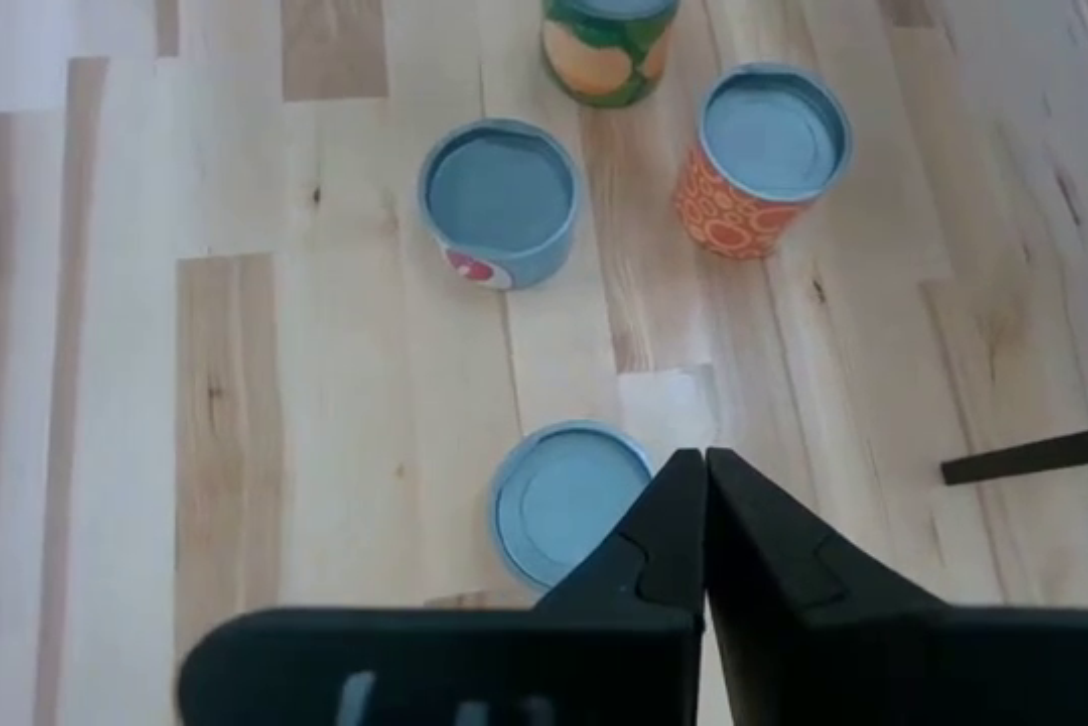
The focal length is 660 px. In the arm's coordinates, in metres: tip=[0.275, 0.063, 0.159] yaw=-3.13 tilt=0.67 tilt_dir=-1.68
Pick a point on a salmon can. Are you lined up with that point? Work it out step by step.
Salmon can: pixel (768, 154)
Where the gripper would land if lowered vertically: (626, 539)
Offset right in the picture ≈ 0.052 m
Offset up in the picture ≈ 0.150 m
Picture right, in the arm's axes = (cos(yaw), sin(yaw)) = (cos(-3.13), sin(-3.13)) = (-1.000, -0.012)
Picture up, in the arm's axes = (-sin(yaw), cos(yaw)) = (0.012, -1.000)
Move = offset right * picture right + offset up * picture up = 0.052 * (-1.000, -0.012) + 0.150 * (0.012, -1.000) = (-0.050, -0.151) m
Goal = tip + move = (0.275, 0.063) + (-0.050, -0.151) = (0.225, -0.088) m
Distance to move = sqrt((-0.050)^2 + (-0.151)^2) = 0.159 m
Lined up (within 0.02 m)? 0.159 >= 0.02, so no
